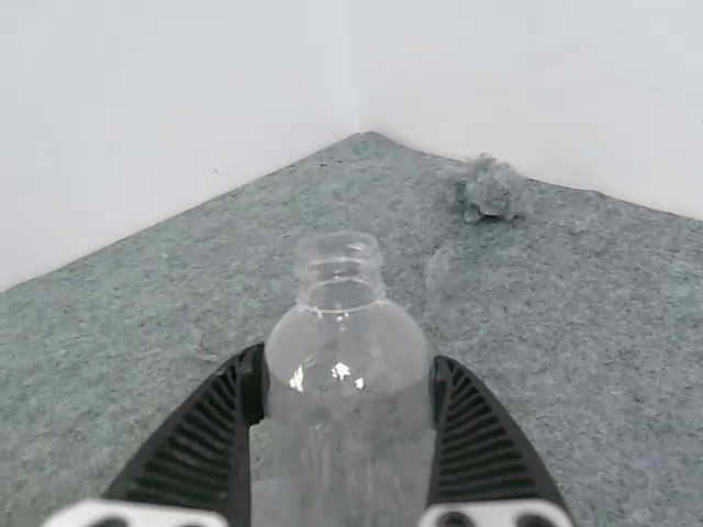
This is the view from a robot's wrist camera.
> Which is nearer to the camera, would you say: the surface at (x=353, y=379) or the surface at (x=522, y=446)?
The surface at (x=522, y=446).
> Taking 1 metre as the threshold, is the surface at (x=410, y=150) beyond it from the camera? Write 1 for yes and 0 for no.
0
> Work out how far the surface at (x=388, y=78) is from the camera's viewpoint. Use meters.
0.535 metres.
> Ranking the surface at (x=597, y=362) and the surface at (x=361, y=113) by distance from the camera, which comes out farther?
The surface at (x=361, y=113).
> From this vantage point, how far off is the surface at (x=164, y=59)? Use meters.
0.430 metres.
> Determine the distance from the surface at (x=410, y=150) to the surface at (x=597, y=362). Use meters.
0.326 metres.
